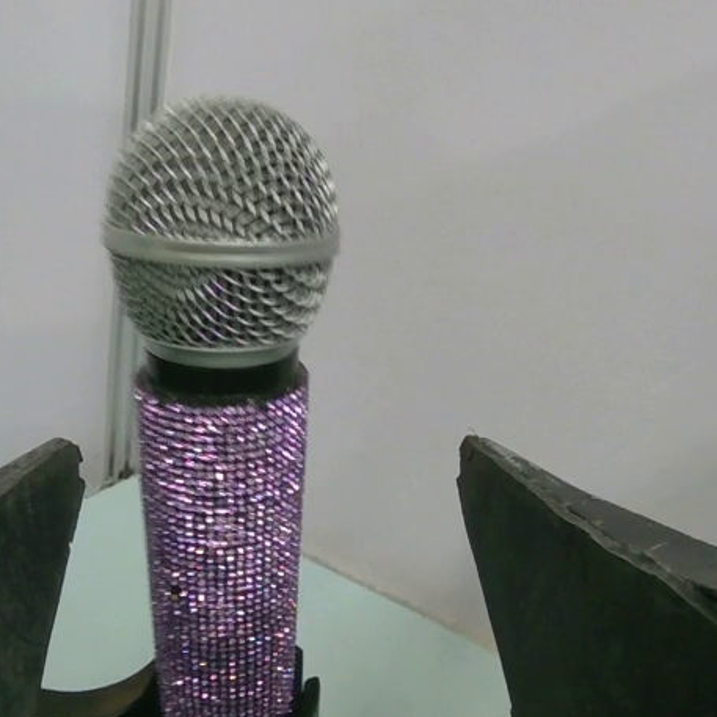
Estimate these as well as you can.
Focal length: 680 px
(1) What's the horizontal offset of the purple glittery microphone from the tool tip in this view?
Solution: 0.008 m left.
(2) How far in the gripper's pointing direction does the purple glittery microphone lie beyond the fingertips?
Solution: Approximately 0.018 m.
